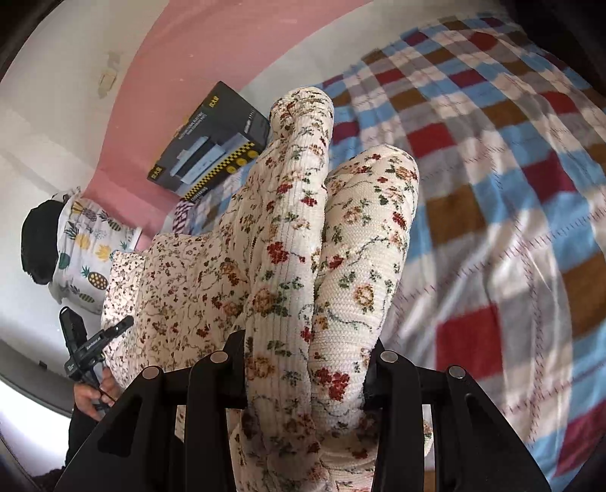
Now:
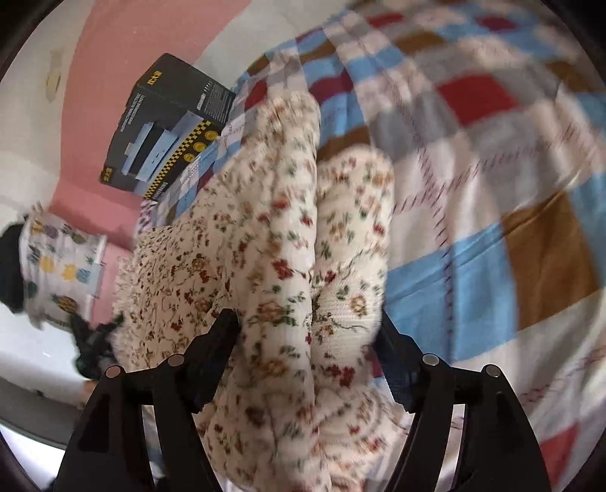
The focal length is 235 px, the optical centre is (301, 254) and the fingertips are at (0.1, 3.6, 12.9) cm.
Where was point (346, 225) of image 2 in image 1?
[362, 210]
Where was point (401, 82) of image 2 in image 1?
[389, 131]
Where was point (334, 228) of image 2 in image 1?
[349, 213]
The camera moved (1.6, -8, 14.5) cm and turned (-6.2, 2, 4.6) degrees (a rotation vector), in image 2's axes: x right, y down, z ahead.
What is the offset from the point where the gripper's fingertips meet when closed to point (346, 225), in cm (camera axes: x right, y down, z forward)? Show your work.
Same point in image 1: (362, 210)
Lens distortion: too large to triangulate
Estimated depth ≈ 11.5 cm
Right of the camera = (x - centre x) * depth / focal length = (346 - 301) * 11.5 / 235 = 2.2 cm
Down from the camera = (y - centre y) * depth / focal length = (225 - 254) * 11.5 / 235 = -1.4 cm
Offset = (right, down, depth) - fingertips = (2.2, -1.4, 11.5) - (0.1, 3.6, 12.9) = (2.1, -5.0, -1.4) cm
Would closing now pinch that exact spot? no
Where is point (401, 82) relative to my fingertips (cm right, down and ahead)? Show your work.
Same point in image 1: (389, 131)
Lens distortion: too large to triangulate
Estimated depth ≈ 18.2 cm
Right of the camera ≈ 10.7 cm
Down from the camera ≈ -18.3 cm
Offset = (right, down, depth) - fingertips = (10.7, -18.3, 18.2) - (0.1, 3.6, 12.9) = (10.6, -21.9, 5.3) cm
Would closing now pinch that exact spot? no
